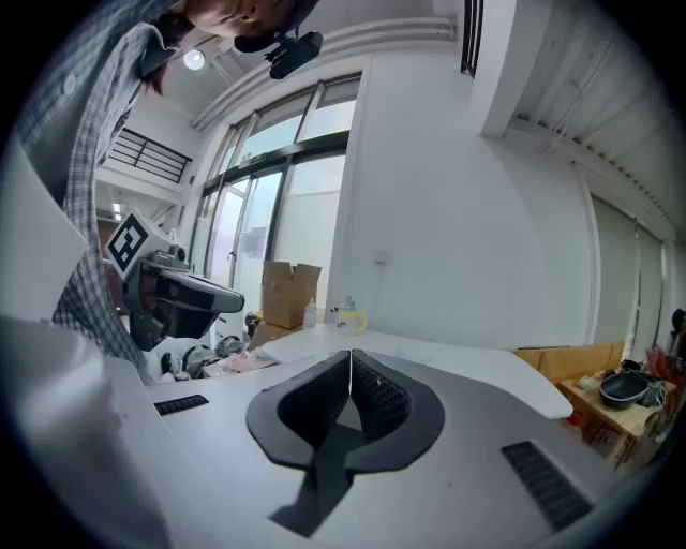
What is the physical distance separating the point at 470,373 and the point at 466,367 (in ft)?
0.180

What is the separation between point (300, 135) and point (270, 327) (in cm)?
253.6

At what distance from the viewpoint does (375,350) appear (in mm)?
728

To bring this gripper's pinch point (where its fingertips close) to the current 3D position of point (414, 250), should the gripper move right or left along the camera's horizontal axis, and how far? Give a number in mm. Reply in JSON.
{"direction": "right", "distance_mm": 461}

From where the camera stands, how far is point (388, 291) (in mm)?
1091

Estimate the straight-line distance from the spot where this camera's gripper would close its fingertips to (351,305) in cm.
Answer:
83.5

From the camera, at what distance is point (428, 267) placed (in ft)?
3.321

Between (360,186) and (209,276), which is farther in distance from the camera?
(209,276)

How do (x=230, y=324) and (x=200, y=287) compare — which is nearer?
(x=200, y=287)

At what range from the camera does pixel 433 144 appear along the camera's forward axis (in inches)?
40.46

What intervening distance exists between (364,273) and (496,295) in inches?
36.53

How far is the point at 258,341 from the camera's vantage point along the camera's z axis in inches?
38.88

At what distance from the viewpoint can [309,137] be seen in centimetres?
186.0

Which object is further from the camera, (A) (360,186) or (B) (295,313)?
(A) (360,186)

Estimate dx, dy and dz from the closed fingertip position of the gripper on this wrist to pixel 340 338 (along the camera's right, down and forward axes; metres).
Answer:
(-0.032, 0.298, 0.739)

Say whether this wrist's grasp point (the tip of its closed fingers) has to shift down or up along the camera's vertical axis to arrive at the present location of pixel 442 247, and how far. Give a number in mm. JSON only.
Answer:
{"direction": "up", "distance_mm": 232}

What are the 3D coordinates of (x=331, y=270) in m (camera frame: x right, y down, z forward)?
(-0.119, -0.023, 1.219)

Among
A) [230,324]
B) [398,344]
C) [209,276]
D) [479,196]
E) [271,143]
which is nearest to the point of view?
[398,344]

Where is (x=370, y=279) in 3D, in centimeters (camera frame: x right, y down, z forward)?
(16.2, 3.9, 114.0)

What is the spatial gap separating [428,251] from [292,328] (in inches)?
41.19

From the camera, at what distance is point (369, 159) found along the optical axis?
3.946 feet

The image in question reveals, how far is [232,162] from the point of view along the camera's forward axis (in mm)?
2465

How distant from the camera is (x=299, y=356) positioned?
0.587 metres

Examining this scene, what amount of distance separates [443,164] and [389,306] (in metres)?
1.157

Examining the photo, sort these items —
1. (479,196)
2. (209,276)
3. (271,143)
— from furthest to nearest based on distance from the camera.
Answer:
(209,276) → (271,143) → (479,196)

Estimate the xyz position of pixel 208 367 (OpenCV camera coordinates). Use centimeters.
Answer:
(-78.9, 53.1, 67.4)

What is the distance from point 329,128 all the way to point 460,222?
2081 mm
